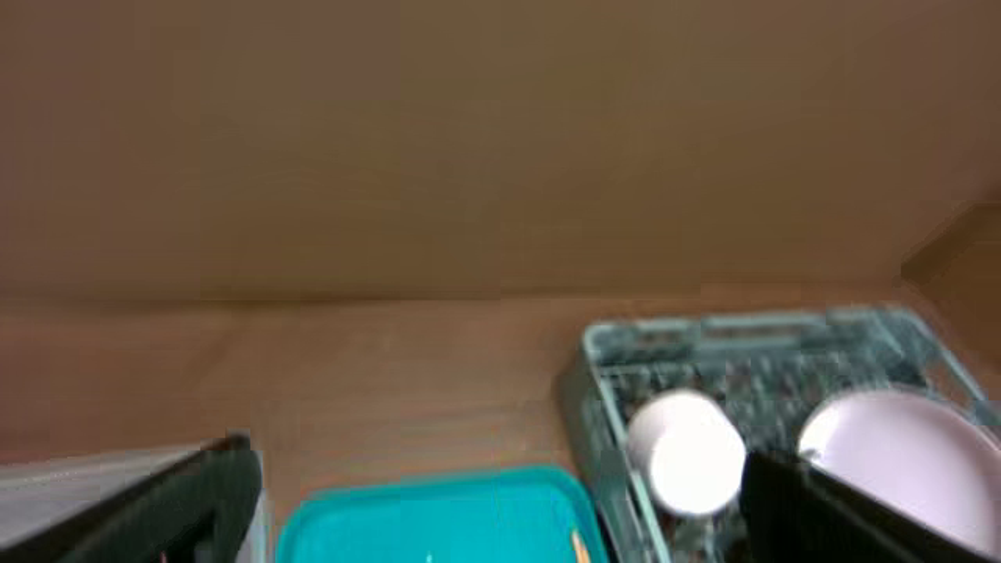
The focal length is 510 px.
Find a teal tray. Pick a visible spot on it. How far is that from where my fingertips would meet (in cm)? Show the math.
Where the fingertips would meet: at (496, 462), depth ~ 9.5 cm
Teal tray: at (505, 515), depth ~ 51.2 cm
Forward = object depth - fingertip depth = 51.2 - 9.5 = 41.7 cm
Right of the fingertips ~ 0.6 cm
Down from the fingertips ~ 20.1 cm
Straight-line distance = sqrt(forward**2 + right**2 + down**2) = sqrt(41.7**2 + 0.6**2 + 20.1**2) = 46.3 cm
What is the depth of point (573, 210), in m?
0.606
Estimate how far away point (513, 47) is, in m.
0.438
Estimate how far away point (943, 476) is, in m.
0.483
